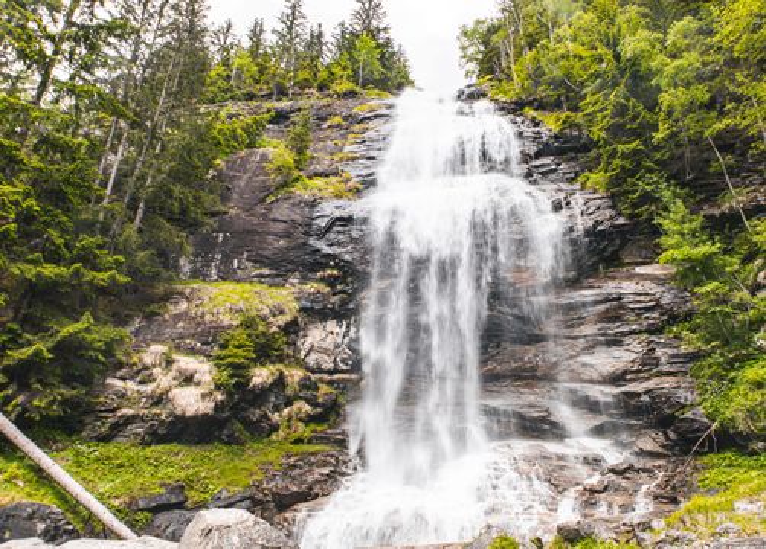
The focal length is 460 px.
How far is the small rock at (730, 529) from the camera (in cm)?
655.1
